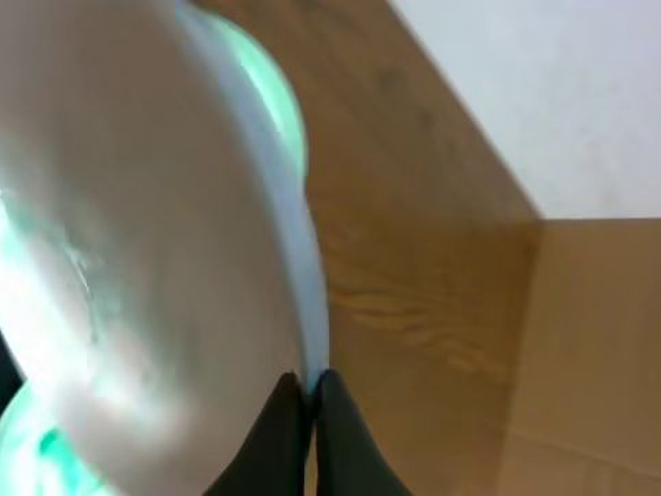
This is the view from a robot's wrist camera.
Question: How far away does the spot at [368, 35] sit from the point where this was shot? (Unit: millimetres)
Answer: 508 millimetres

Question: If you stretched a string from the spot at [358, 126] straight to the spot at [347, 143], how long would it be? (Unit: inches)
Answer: 1.2 inches

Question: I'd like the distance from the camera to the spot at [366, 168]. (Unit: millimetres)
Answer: 508 millimetres

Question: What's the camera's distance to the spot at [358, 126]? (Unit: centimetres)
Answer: 49.6 centimetres

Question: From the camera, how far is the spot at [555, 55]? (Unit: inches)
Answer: 20.6 inches

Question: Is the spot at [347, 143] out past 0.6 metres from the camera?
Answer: no

